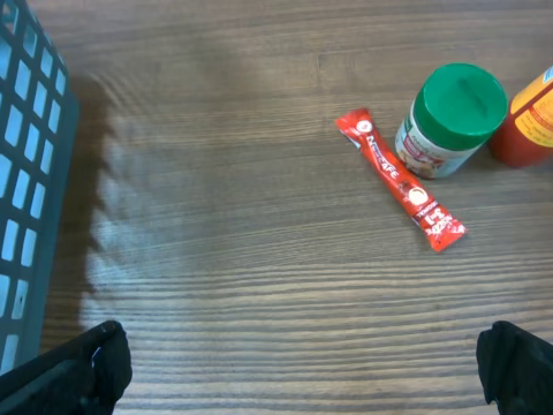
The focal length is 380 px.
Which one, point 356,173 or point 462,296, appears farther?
point 356,173

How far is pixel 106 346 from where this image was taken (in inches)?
3.52

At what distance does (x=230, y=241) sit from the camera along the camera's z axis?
1.091 feet

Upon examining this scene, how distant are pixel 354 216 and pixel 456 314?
12.0cm

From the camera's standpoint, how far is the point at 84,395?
84 millimetres

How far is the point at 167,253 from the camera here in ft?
1.090

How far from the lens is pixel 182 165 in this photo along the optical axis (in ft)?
1.177

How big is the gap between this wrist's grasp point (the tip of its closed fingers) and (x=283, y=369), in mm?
223

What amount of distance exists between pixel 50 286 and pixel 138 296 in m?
0.076

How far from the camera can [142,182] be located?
0.355 meters

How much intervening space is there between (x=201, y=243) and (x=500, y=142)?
286 millimetres

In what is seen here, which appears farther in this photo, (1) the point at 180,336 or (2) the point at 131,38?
(2) the point at 131,38

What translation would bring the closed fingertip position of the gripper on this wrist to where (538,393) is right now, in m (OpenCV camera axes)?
(0.046, 0.004, -0.023)

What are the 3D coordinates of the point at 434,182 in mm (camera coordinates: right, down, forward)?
(149, -23, 339)

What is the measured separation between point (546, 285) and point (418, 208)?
0.130 meters

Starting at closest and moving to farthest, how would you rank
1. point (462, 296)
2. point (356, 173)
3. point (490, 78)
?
point (490, 78) → point (462, 296) → point (356, 173)

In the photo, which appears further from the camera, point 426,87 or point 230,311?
point 230,311

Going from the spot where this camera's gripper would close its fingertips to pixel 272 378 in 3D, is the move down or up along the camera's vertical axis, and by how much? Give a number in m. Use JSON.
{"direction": "down", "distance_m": 0.101}

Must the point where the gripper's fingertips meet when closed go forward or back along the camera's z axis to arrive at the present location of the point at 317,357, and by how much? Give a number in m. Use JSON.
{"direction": "forward", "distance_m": 0.203}

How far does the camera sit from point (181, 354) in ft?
1.002

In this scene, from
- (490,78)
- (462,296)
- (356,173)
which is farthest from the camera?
(356,173)

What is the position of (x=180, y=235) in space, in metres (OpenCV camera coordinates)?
(-0.083, 0.025, 0.337)

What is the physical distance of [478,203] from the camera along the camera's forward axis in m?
0.330

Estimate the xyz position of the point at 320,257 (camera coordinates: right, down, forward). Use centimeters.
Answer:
(3.9, 4.4, 32.3)

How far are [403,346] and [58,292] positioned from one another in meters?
0.290

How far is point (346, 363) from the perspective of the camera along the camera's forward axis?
0.969 feet

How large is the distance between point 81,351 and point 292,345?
0.242m
